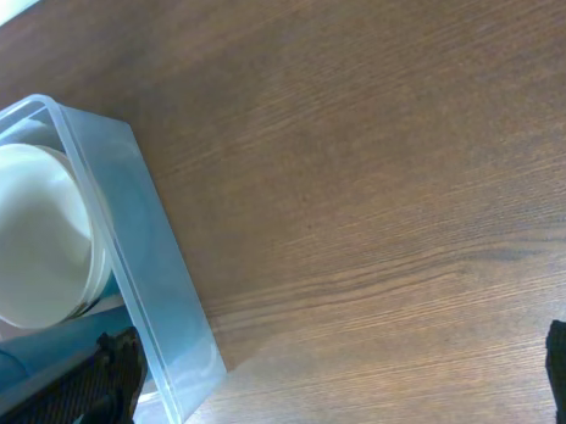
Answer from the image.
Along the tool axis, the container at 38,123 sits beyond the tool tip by 0.272 m.
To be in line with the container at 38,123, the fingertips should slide 0.264 m to the left.
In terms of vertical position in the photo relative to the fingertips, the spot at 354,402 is further down.
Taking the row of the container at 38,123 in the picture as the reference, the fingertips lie below it.
